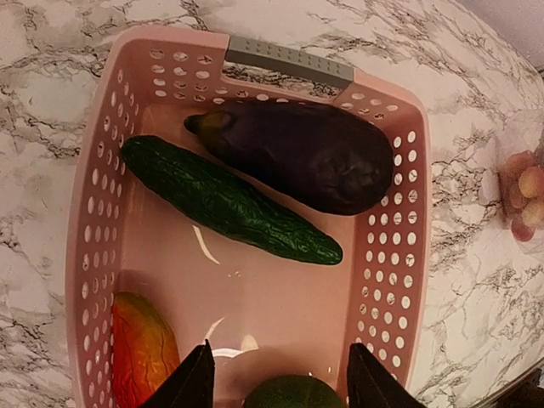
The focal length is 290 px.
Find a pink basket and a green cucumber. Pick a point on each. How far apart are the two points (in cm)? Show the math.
Pink basket: pixel (274, 316), depth ≈ 21.9 cm
Green cucumber: pixel (212, 195), depth ≈ 17.2 cm
Offset in the image plane ≈ 10.1 cm
Depth offset = 21.9 - 17.2 = 4.7 cm
Straight-line distance = √(offset in the image plane² + depth offset²) = √(10.1² + 4.7²) = 11.1 cm
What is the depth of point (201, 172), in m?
0.172
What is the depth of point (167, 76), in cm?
16.4
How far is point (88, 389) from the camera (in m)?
0.113
